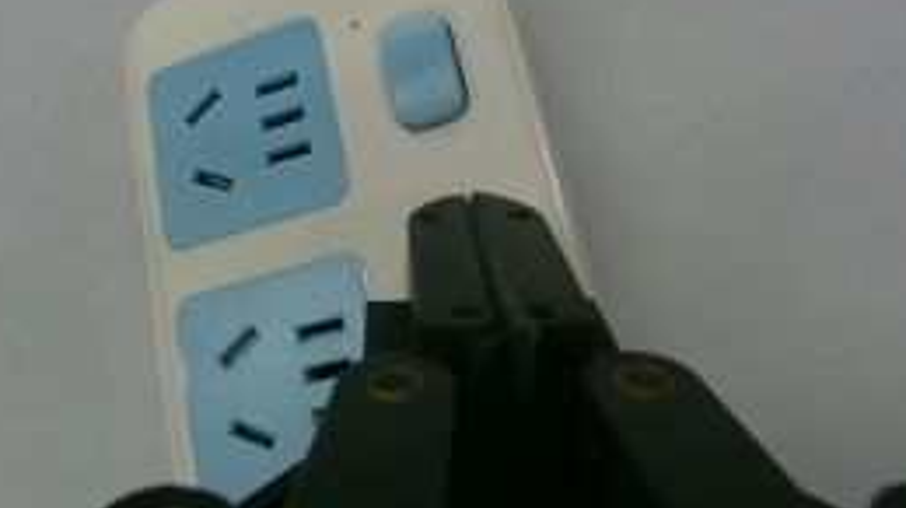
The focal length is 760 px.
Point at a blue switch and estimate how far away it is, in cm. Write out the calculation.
Position in the image: (421, 61)
Edges: (412, 19), (436, 129)
Span in the image = sqrt((436 - 412)^2 + (129 - 19)^2) = 113 px
Real span: about 1.8 cm
Distance from the camera = focal length * real span / span in the image = 760 * 1.8 / 113 = 12.1 cm
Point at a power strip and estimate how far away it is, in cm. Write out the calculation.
Position in the image: (330, 78)
Edges: (147, 256), (543, 129)
Span in the image = sqrt((543 - 147)^2 + (256 - 129)^2) = 416 px
Real span: about 6.9 cm
Distance from the camera = focal length * real span / span in the image = 760 * 6.9 / 416 = 12.6 cm
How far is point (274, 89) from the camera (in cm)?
12.7
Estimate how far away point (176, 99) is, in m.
0.133
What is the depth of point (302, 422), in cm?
11.4
